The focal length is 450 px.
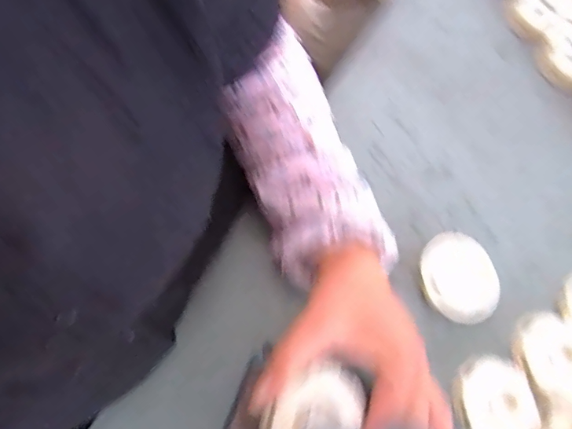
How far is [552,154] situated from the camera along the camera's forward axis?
1.386ft

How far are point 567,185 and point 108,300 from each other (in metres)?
0.406

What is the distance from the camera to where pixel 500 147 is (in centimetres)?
42.9

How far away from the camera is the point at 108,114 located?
0.225 metres

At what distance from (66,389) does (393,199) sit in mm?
299

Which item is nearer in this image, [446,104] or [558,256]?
[558,256]

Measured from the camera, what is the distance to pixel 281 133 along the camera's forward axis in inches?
13.78

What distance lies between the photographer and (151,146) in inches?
9.86

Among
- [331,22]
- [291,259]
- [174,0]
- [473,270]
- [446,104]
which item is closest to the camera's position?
[174,0]

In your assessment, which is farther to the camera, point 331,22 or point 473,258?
point 331,22

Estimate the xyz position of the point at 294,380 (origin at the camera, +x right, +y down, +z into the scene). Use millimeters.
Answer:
(6, 103, 277)

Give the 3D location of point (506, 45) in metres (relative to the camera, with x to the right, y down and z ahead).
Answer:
(0.239, -0.183, 0.469)

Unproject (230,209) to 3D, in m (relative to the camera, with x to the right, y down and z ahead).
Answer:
(-0.051, -0.005, 0.421)

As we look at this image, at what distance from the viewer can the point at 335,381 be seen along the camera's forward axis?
0.911 feet

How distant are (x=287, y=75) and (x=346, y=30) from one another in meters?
0.453

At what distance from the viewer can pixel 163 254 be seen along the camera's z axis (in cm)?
27.6

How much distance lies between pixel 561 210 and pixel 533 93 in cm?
13.2

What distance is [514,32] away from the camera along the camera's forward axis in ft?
1.545

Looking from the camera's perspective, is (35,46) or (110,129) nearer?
(35,46)

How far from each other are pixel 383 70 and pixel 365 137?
8.0 centimetres

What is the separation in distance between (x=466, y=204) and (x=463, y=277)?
0.078 metres

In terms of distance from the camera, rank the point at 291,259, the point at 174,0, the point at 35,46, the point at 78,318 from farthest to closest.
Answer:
the point at 291,259 > the point at 78,318 > the point at 174,0 > the point at 35,46

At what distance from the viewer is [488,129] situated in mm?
435
